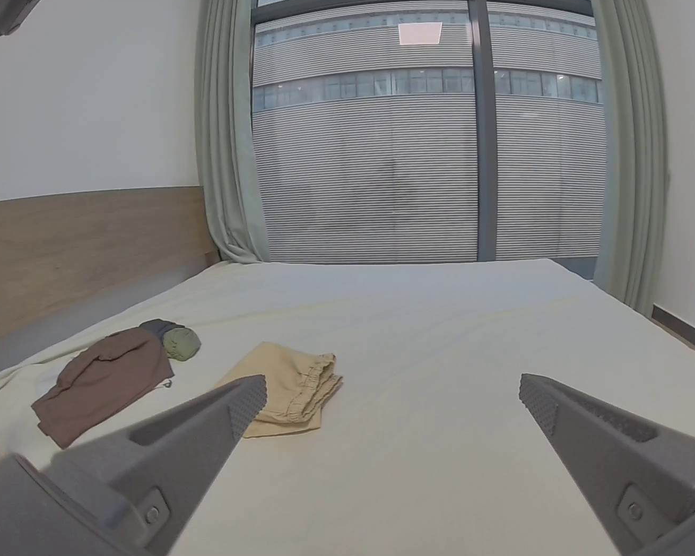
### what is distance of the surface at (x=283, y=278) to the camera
Close to 1.33 m.

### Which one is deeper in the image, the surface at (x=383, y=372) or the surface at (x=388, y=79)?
Probably the surface at (x=388, y=79).

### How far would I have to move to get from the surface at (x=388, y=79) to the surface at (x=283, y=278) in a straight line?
Straight line: 1.23 m.

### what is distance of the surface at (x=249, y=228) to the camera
Maybe 1.56 m.

